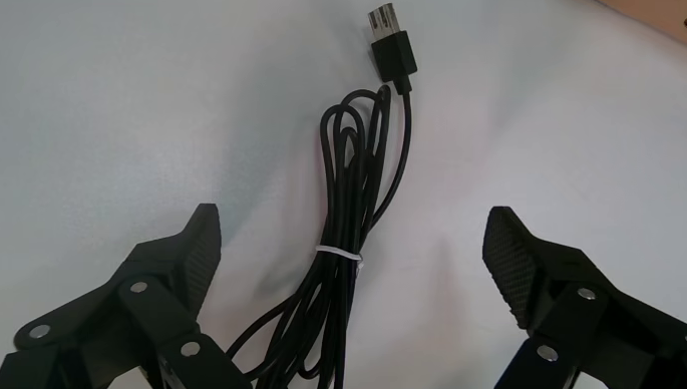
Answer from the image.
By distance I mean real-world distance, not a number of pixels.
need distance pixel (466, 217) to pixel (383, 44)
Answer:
9 cm
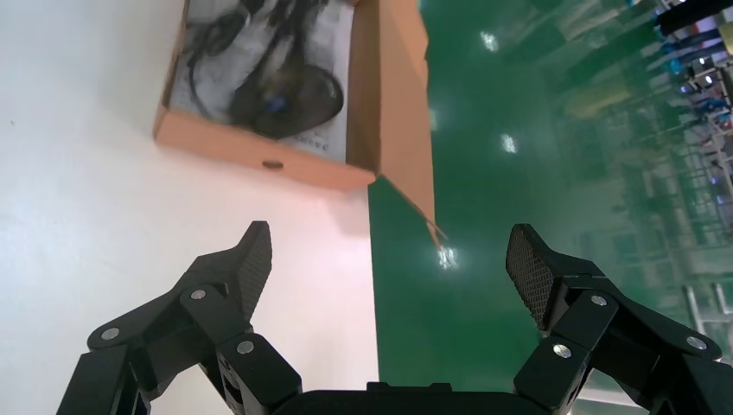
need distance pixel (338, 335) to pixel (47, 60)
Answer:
30 cm
